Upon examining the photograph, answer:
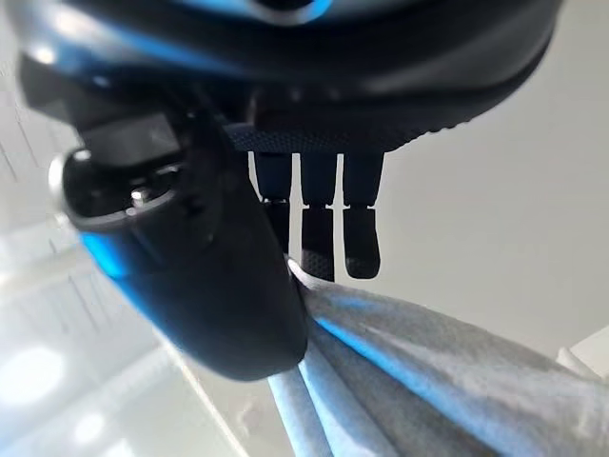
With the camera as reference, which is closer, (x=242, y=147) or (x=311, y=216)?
(x=242, y=147)

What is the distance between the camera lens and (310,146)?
0.075 m

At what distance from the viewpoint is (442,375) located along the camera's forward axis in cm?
7.2

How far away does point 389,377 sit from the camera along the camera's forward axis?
7.8cm

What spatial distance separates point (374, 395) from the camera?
7.8cm

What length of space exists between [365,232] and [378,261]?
0.61 inches

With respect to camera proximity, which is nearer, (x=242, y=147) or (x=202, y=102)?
(x=202, y=102)

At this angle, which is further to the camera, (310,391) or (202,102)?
(310,391)

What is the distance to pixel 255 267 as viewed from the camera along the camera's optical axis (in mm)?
68

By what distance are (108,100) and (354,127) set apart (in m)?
0.047

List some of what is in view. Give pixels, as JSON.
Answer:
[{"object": "light grey-blue knitted garment", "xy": [428, 380]}]

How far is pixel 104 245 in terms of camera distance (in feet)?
0.182

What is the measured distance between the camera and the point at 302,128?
2.46 inches

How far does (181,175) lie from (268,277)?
3.2 centimetres

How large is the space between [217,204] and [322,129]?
28 millimetres

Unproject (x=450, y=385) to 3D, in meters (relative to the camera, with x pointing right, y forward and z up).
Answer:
(0.036, 0.071, -0.036)

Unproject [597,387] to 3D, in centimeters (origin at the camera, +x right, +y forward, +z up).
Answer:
(7.3, 7.0, -3.7)

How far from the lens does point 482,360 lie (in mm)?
74
